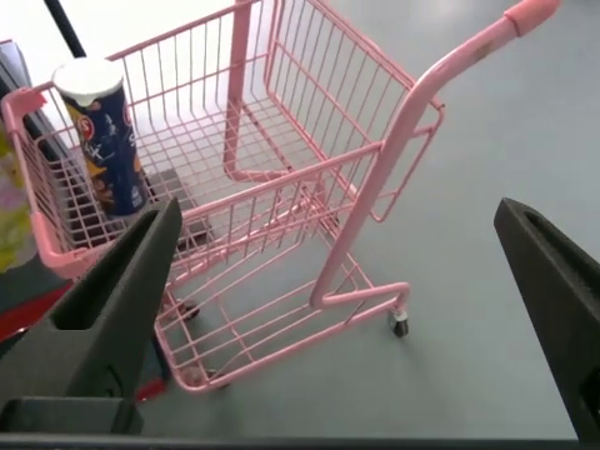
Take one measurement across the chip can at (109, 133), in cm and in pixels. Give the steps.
True span ~ 6.2 cm
Edge pixels: (80, 145), (131, 126)
Apparent span = sqrt((131 - 80)**2 + (145 - 126)**2) = 54 px
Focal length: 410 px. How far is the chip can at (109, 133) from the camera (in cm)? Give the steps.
Depth = focal length * true span / apparent span = 410 * 6.2 / 54 = 47.1 cm
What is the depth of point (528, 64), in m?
1.830
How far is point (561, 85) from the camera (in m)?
1.764
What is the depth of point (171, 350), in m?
1.041
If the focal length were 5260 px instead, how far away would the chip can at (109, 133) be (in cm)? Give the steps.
Depth = focal length * true span / apparent span = 5260 * 6.2 / 54 = 603.9 cm
